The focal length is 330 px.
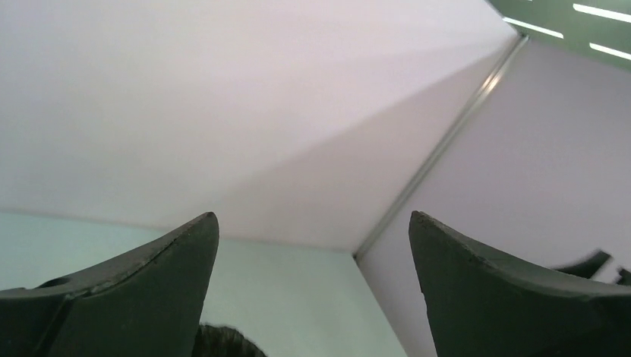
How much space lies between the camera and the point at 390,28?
80.9cm

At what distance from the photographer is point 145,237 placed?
0.864 metres

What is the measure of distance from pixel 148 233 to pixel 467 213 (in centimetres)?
93.7

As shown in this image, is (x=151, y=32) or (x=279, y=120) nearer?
(x=151, y=32)

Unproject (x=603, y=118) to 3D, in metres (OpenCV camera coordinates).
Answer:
(0.706, -0.148, 0.791)

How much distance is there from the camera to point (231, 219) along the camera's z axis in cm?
98.3

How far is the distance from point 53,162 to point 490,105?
1191mm

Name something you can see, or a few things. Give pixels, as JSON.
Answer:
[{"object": "bag", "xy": [221, 349]}]

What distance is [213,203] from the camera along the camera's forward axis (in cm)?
92.6

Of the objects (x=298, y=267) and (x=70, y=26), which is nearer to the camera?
(x=70, y=26)

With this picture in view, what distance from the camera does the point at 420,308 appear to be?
42.09 inches

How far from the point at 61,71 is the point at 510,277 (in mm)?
794

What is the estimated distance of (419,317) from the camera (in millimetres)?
1065

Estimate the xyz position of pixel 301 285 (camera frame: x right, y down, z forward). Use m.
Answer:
(-0.045, 0.332, 1.011)

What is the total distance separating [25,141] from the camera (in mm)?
667

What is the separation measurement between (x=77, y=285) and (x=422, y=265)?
11.3 centimetres

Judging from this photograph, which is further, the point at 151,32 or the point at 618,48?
the point at 618,48

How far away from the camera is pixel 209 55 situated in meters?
0.697
